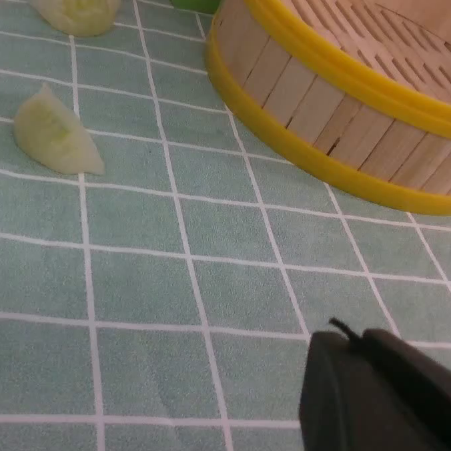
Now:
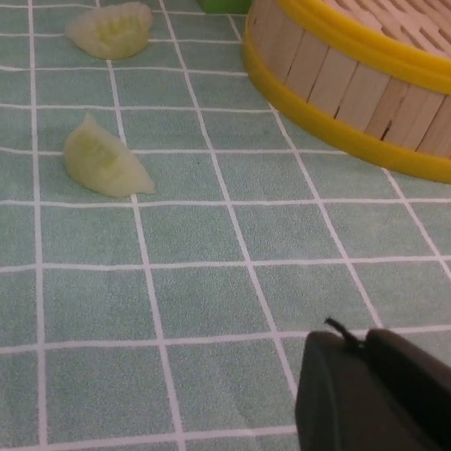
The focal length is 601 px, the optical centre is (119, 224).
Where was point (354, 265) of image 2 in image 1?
[287, 271]
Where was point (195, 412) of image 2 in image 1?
[118, 396]
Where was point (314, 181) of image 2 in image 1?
[259, 185]
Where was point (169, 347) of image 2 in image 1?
[99, 330]
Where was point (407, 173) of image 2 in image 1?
[347, 191]
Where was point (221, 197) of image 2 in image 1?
[168, 188]
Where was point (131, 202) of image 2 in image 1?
[78, 180]
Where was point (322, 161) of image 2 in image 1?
[269, 168]
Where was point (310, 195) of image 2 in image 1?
[254, 199]
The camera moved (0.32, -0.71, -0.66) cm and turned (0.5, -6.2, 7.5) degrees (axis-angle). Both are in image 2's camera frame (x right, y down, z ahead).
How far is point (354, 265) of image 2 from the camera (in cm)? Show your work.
In image 1: (287, 271)
Lens distortion: small
Without the rotation = (287, 271) rotated by (-0.5, 6.2, -7.5) degrees = (365, 251)
Shift in y = 251 - 265 = -14 px
Pixels from centre = 251 - 224 = 27 px
Depth = (focal length * move down - pixels from centre * move ahead) / shift = (601 * (-0.71) - 27 * (-0.66)) / (-14) = (-426.71 - (-17.82)) / (-14) = -408.89 / (-14) = 29.2 cm
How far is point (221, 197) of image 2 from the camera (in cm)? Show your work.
In image 1: (168, 188)
Lens distortion: small
Without the rotation = (168, 188) rotated by (-0.5, 6.2, -7.5) degrees = (229, 182)
Shift in y = 182 - 197 = -15 px
Pixels from centre = 182 - 224 = -42 px
Depth = (focal length * move down - pixels from centre * move ahead) / shift = (601 * (-0.71) - (-42) * (-0.66)) / (-15) = (-426.71 - 27.72) / (-15) = -454.43 / (-15) = 30.3 cm
